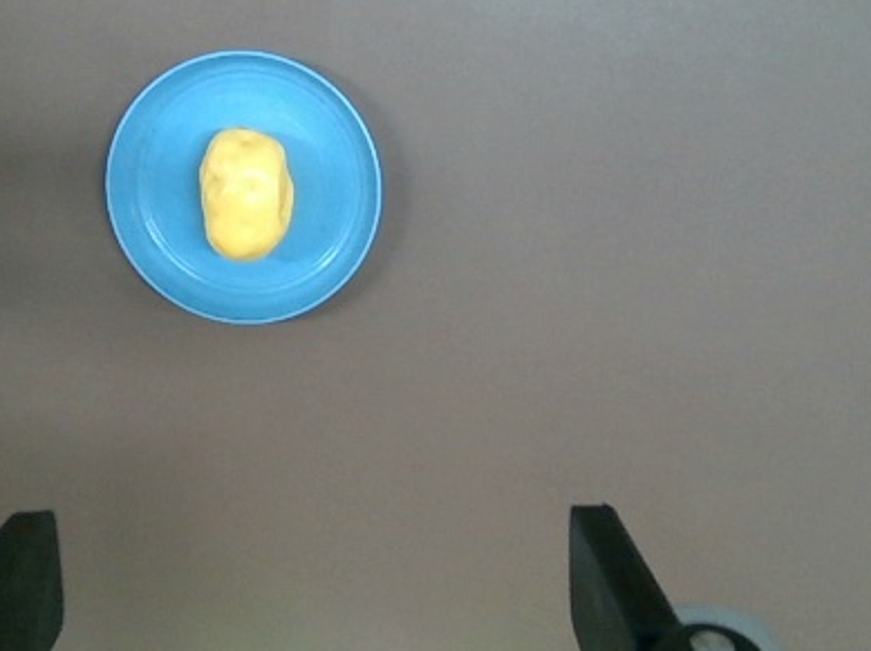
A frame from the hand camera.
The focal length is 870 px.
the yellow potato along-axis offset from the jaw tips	430 millimeters.
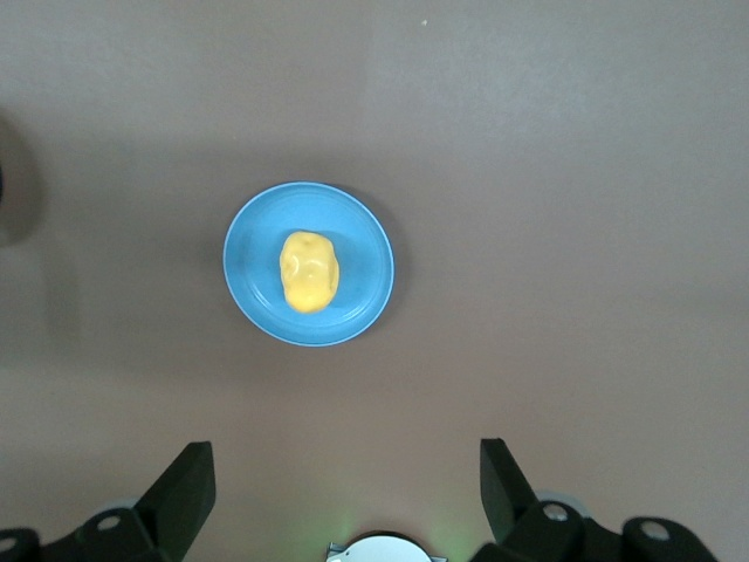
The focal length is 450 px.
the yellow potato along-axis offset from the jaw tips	333 millimeters.
